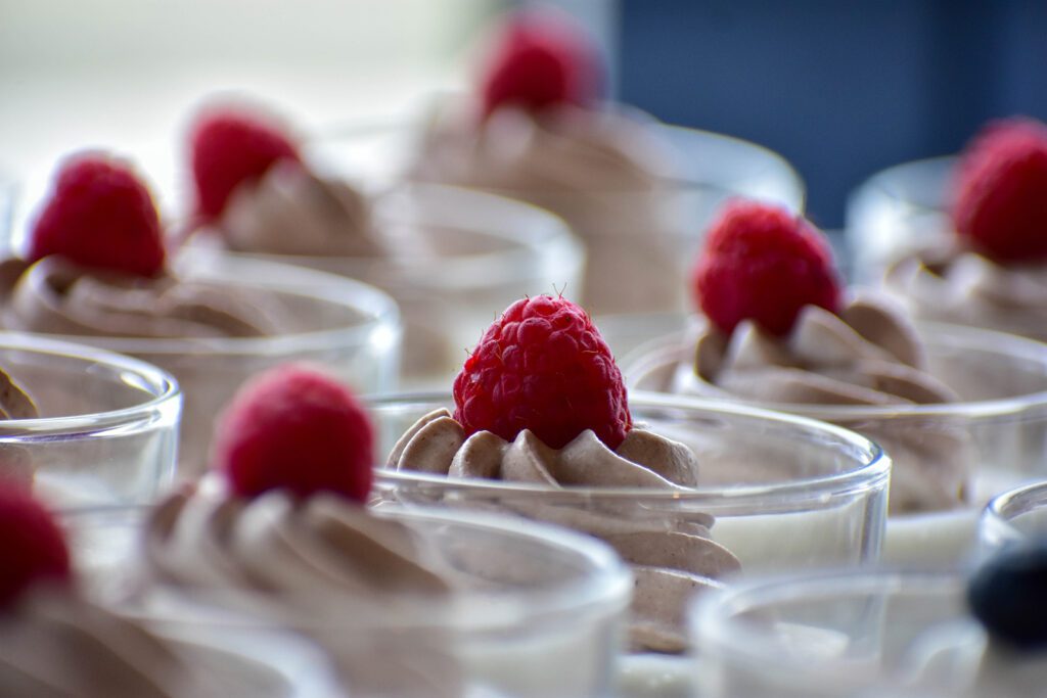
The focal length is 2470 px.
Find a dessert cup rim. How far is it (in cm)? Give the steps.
Pixel: (418, 608)
Edge pixels: (66, 524), (631, 583)
Size in pixels = √((631 - 66)² + (583 - 524)²) = 568 px
True size ≈ 6.3 cm
Depth = focal length × true size / size in pixels = 2470 × 6.3 / 568 = 27.4 cm
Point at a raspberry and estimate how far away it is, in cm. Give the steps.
Pixel: (542, 378)
Edge pixels: (465, 365), (624, 390)
Size in pixels = √((624 - 465)² + (390 - 365)²) = 161 px
True size ≈ 2.3 cm
Depth = focal length × true size / size in pixels = 2470 × 2.3 / 161 = 35.3 cm
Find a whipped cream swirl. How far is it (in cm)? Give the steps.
Pixel: (621, 525)
Edge pixels: (426, 416), (722, 575)
Size in pixels = √((722 - 426)² + (575 - 416)²) = 336 px
True size ≈ 4.5 cm
Depth = focal length × true size / size in pixels = 2470 × 4.5 / 336 = 33.1 cm
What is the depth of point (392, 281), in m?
0.49
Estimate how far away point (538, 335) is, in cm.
34.4
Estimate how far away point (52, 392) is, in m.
0.37
